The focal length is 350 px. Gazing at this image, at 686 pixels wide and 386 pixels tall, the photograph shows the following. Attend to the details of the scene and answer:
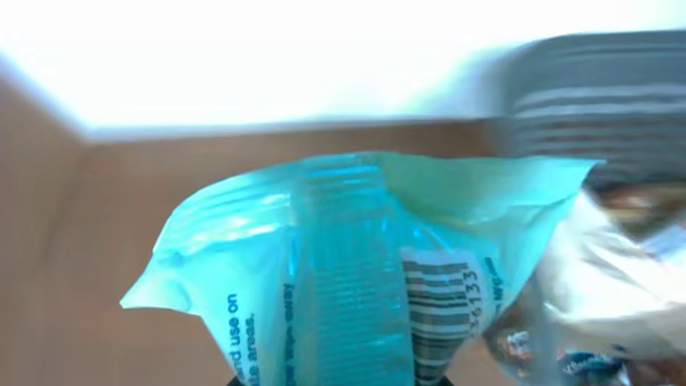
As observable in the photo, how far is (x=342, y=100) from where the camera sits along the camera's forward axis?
0.543m

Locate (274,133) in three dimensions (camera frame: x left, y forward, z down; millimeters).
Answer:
(125, 619, -106)

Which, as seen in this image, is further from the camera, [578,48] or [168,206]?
[168,206]

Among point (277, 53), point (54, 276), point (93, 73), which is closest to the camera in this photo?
point (277, 53)

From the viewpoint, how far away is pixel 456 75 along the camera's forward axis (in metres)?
0.485

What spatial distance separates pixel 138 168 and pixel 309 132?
1.034ft

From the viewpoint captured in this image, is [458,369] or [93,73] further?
[93,73]

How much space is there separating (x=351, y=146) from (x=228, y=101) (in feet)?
0.687

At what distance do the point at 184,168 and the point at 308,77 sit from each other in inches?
11.14

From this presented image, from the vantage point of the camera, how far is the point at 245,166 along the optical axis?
1.958 feet

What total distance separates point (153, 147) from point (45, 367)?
14.64 inches

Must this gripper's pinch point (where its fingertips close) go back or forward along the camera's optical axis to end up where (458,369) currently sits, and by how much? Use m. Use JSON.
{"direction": "forward", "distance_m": 0.336}

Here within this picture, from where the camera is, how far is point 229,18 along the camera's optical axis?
41.0cm

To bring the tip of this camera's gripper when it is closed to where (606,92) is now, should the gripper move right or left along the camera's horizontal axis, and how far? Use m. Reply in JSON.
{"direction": "right", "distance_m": 0.326}

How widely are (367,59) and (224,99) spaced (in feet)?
0.785

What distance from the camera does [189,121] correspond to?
61.1 centimetres

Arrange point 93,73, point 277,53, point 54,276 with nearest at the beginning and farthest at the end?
point 277,53 → point 93,73 → point 54,276

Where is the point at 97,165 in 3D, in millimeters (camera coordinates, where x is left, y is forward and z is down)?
(459, 637, -51)

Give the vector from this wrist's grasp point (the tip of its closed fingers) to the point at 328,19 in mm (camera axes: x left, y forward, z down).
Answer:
(18, 310, -236)

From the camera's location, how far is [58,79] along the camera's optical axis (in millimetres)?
535

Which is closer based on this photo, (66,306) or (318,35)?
(318,35)

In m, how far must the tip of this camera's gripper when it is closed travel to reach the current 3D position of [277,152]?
0.529

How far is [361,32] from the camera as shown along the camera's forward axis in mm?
421

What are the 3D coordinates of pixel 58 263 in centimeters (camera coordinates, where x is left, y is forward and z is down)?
(46.7, 56.0, 11.4)

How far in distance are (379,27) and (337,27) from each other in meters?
0.051

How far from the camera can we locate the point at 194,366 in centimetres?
47.0

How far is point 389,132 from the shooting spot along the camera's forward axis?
23.24 inches
